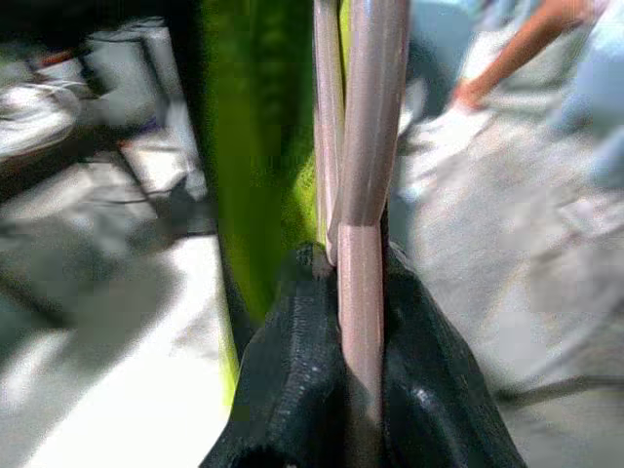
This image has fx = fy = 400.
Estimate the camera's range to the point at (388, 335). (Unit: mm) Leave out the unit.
62

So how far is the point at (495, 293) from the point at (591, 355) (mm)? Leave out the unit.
222

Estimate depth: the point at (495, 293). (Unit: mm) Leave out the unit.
933

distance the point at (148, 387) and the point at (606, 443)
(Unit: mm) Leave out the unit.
964

